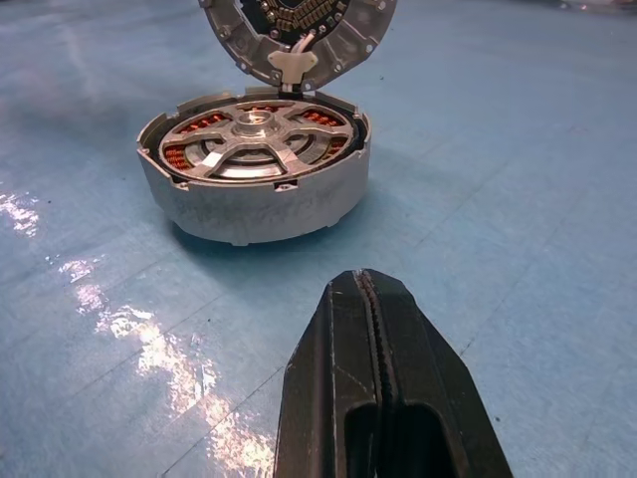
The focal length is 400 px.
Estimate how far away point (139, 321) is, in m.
0.154
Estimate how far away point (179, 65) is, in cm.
39.7
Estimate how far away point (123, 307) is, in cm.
16.0
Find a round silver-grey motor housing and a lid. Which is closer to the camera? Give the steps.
Round silver-grey motor housing: pixel (264, 164), depth ≈ 16.4 cm
Lid: pixel (293, 44), depth ≈ 19.1 cm
Compare the depths: 16.4 < 19.1
Answer: round silver-grey motor housing
